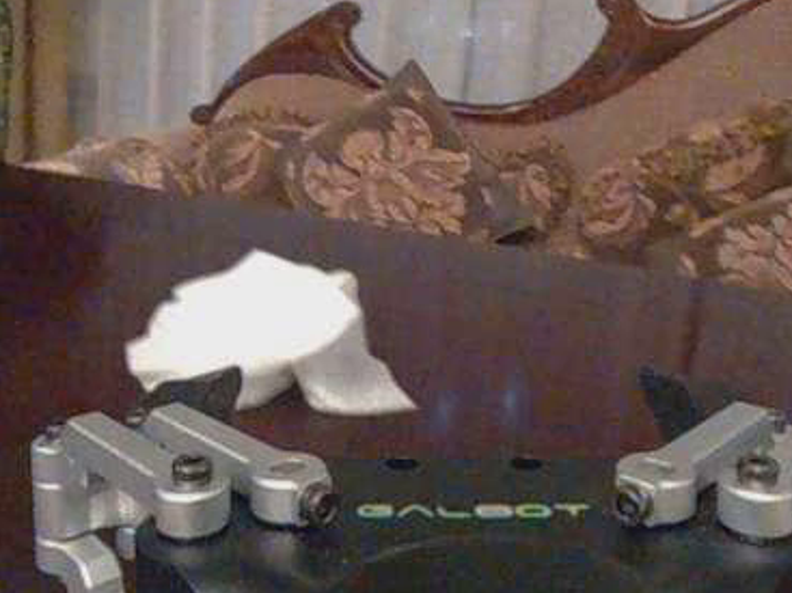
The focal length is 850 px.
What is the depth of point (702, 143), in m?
1.455
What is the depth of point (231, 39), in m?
2.581
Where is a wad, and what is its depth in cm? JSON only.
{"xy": [275, 337], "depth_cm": 28.3}
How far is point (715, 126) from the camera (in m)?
1.462
